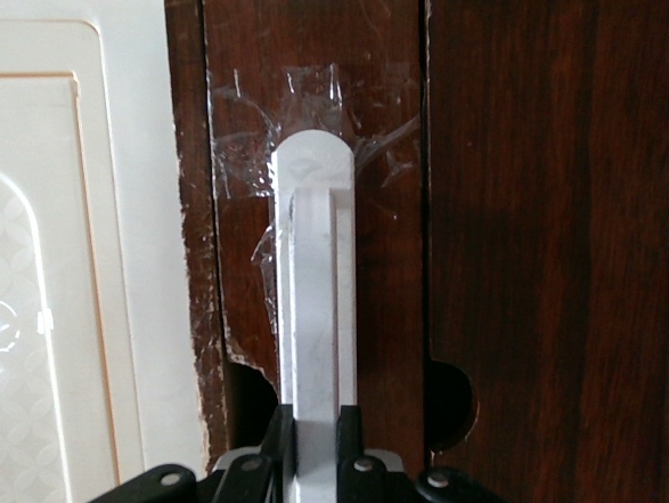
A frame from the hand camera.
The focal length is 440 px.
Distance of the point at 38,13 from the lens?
It's 17.6 cm away.
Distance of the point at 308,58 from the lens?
It's 16.8 cm away.
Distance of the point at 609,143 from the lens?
It's 17.6 cm away.
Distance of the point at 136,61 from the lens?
It's 17.7 cm away.
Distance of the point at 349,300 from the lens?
It's 15.5 cm away.
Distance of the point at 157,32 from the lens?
It's 17.6 cm away.
